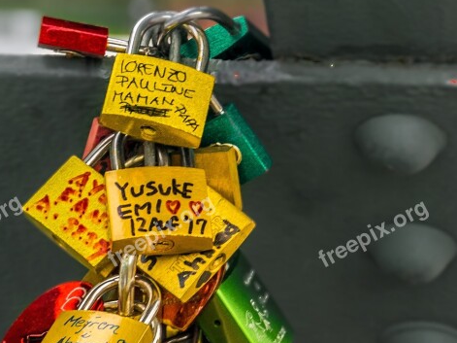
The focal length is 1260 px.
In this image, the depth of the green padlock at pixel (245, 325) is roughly 58.8 cm.
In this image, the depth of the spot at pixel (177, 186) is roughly 54.3 cm.
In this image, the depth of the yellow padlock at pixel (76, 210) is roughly 55.1 cm.
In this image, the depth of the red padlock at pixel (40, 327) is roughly 54.5 cm.
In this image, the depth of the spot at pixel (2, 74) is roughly 61.3 cm.
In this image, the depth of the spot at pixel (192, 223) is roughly 53.7 cm.
